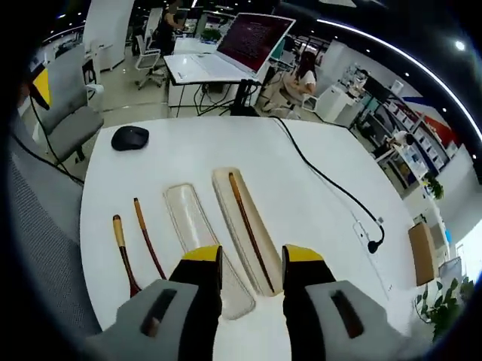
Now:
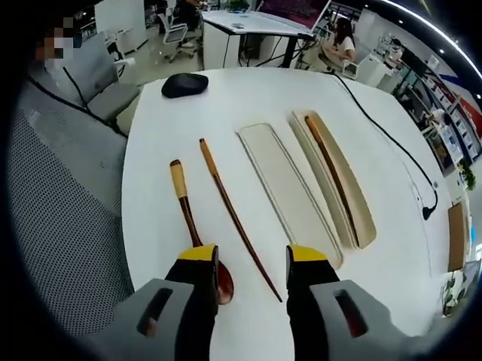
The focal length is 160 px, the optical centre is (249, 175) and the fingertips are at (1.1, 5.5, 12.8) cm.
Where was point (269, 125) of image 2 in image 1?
[192, 185]
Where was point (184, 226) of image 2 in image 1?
[124, 270]
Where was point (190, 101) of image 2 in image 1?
[133, 156]
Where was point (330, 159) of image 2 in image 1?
[246, 216]
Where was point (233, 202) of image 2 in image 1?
[157, 254]
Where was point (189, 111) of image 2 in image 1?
[131, 167]
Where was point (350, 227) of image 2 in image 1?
[264, 276]
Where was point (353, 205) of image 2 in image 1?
[268, 256]
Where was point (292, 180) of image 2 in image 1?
[205, 238]
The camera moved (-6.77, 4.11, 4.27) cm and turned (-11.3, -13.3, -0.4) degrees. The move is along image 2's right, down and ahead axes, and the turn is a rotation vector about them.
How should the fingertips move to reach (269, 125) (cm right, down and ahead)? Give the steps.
Same point in image 1: (192, 185)
Lens distortion: too large to triangulate
Depth ≈ 24.7 cm
Right of the camera ≈ 3.3 cm
Down from the camera ≈ -8.0 cm
Offset = (right, down, depth) - fingertips = (3.3, -8.0, 24.7) - (1.1, 5.5, 12.8) = (2.2, -13.5, 11.9) cm
Between the fingers? no
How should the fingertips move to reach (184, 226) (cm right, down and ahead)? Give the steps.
Same point in image 1: (124, 270)
Lens distortion: too large to triangulate
Depth ≈ 16.4 cm
Right of the camera ≈ -7.4 cm
Down from the camera ≈ 5.7 cm
Offset = (right, down, depth) - fingertips = (-7.4, 5.7, 16.4) - (1.1, 5.5, 12.8) = (-8.5, 0.2, 3.6) cm
Between the fingers? no
